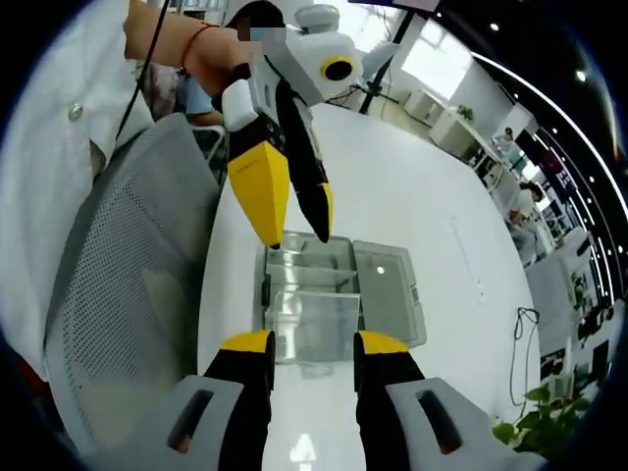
Q: Estimate the distance between the camera and pixel (x=341, y=138). Use m. Tell me briefly.
A: The scene depth at pixel (x=341, y=138) is 0.531 meters.
Q: Estimate, in the real 3D scene, the distance from pixel (x=341, y=138) to pixel (x=454, y=120). Use m. Use a full sentence.
A: The actual distance between pixel (x=341, y=138) and pixel (x=454, y=120) is close to 3.549 meters.
Q: Does pixel (x=182, y=241) sit beyond the 0.2 meters mark from the camera? Answer yes or no.
A: yes
Q: Between pixel (x=323, y=68) and pixel (x=454, y=120), what's closest to the camera? Use a full sentence.
A: Between pixel (x=454, y=120) and pixel (x=323, y=68), the nearer to the camera turns out to be pixel (x=323, y=68).
Q: Estimate how far pixel (x=323, y=68) lies from pixel (x=182, y=241) in the physical scene. Use m. Tell me briefly.
A: Pixel (x=182, y=241) and pixel (x=323, y=68) are 0.260 meters apart.
